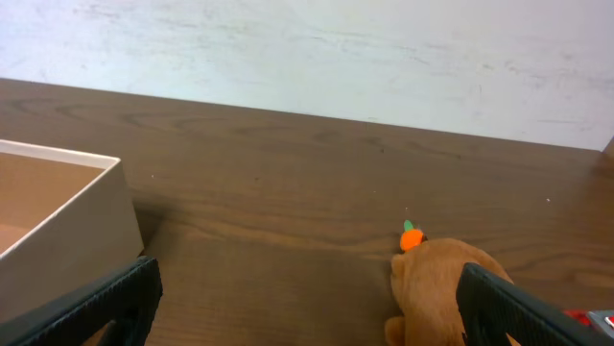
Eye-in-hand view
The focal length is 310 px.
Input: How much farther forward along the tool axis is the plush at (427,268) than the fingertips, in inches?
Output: 4.0 inches
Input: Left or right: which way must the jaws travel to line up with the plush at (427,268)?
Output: Right
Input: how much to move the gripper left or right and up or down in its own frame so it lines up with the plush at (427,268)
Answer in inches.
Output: Right 3.5 inches, then down 3.3 inches
